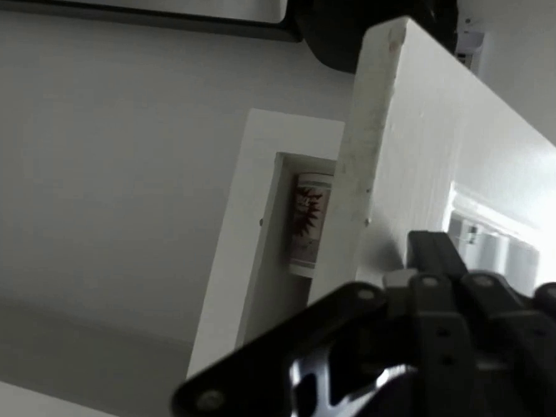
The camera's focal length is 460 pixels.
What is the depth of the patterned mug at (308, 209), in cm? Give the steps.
True size ≈ 11.3 cm
Edges: (296, 274), (315, 173)
Size in pixels = sqrt((315 - 296)^2 + (274 - 173)^2) = 103 px
Depth = focal length * true size / size in pixels = 460 * 11.3 / 103 = 50.5 cm
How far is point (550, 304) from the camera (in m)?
0.116
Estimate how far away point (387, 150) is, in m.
0.166
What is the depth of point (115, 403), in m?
0.457
